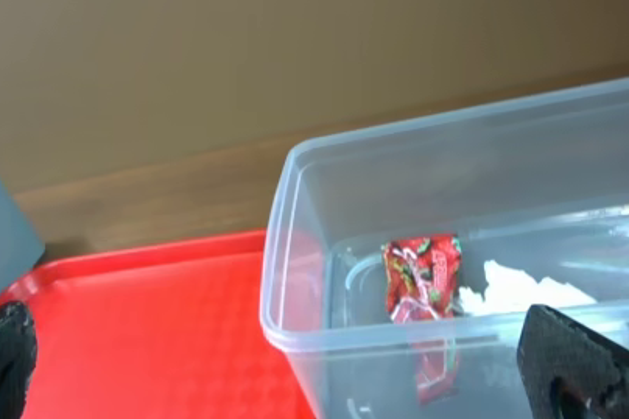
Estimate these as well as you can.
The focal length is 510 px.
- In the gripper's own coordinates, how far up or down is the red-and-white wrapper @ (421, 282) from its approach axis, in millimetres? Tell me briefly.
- You'd move 153 millimeters down.
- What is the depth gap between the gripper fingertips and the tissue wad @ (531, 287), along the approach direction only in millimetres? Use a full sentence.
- In the gripper's forward direction, the gap from the tips to the tissue wad @ (531, 287) measures 155 millimeters.
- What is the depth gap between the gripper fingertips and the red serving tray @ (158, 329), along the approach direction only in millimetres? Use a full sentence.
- In the gripper's forward direction, the gap from the tips to the red serving tray @ (158, 329) measures 215 millimeters.
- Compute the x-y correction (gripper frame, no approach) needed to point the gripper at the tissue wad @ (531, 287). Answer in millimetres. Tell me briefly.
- Move 144 millimeters right and 123 millimeters down.
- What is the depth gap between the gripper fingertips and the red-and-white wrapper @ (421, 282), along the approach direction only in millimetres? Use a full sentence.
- In the gripper's forward direction, the gap from the tips to the red-and-white wrapper @ (421, 282) measures 194 millimeters.
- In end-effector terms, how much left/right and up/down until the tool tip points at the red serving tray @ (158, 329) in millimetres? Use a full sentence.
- Getting the TCP in line with the red serving tray @ (158, 329) takes 91 millimeters left and 215 millimeters down.
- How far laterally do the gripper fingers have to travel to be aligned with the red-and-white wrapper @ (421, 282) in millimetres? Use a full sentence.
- Relative to the jaws, the side-to-side position of the red-and-white wrapper @ (421, 282) is 94 millimeters right.
